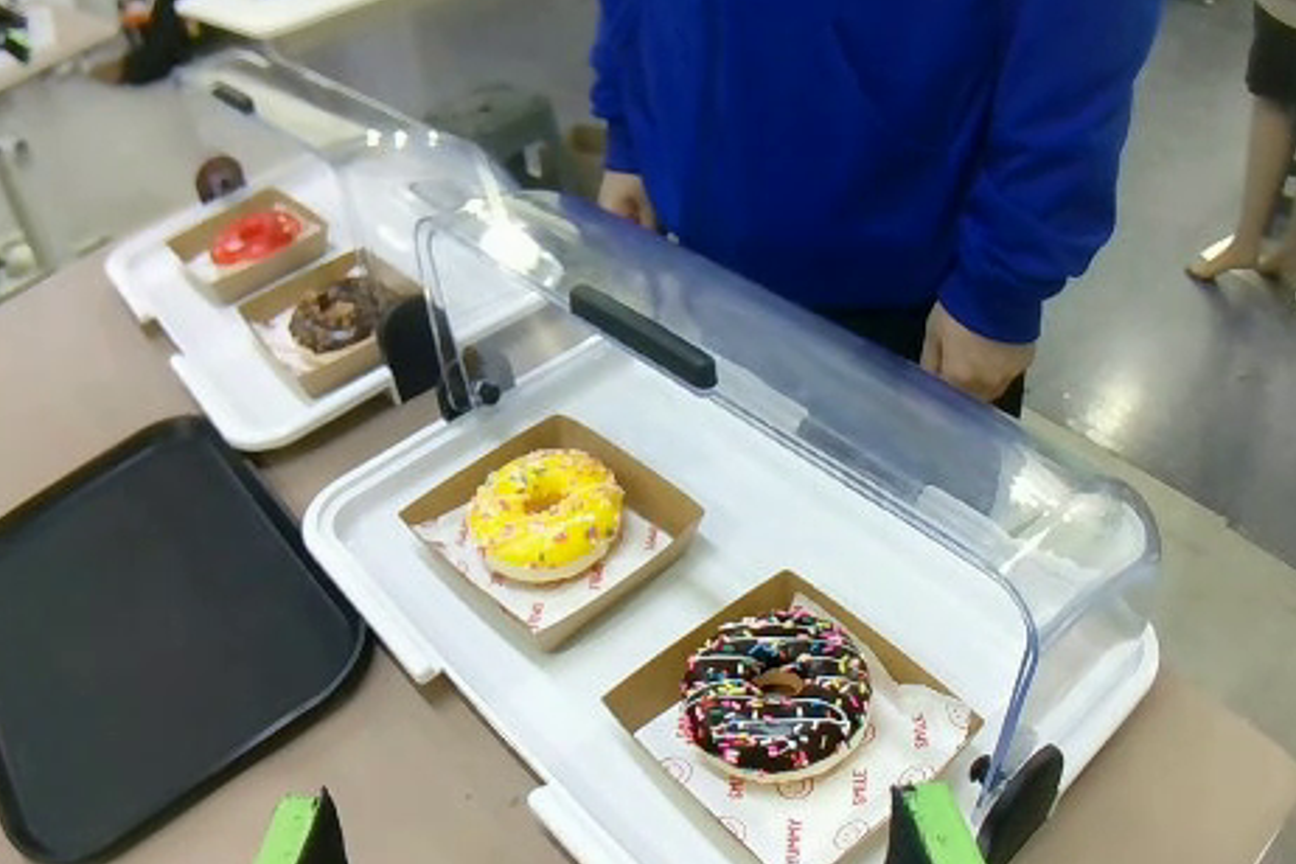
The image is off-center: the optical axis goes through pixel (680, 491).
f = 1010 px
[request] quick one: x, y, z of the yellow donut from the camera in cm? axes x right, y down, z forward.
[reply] -7.8, 1.3, 58.5
